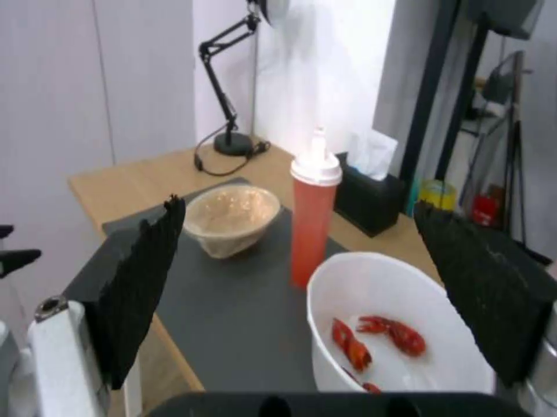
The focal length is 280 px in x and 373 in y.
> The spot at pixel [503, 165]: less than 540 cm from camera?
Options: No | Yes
Yes
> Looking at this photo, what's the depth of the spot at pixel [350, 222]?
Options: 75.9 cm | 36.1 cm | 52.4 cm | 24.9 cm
75.9 cm
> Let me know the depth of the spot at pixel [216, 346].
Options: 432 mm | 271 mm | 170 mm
432 mm
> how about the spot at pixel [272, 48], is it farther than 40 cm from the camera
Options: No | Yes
Yes
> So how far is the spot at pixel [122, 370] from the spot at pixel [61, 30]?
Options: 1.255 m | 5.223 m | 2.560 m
1.255 m
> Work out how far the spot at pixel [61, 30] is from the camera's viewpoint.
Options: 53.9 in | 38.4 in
38.4 in
